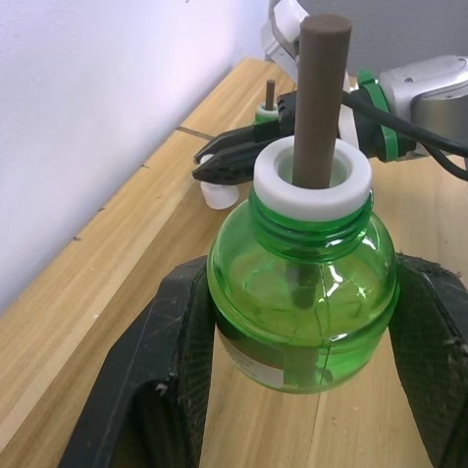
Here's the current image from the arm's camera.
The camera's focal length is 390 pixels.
<question>I'd like to know the width of the bottle.
(A) 2.2 cm
(B) 3.9 cm</question>
<answer>(B) 3.9 cm</answer>
<question>What's farther from the viewpoint: the bottle or the small translucent white cap located at 221,196?
(A) the small translucent white cap
(B) the bottle</question>
<answer>(A) the small translucent white cap</answer>
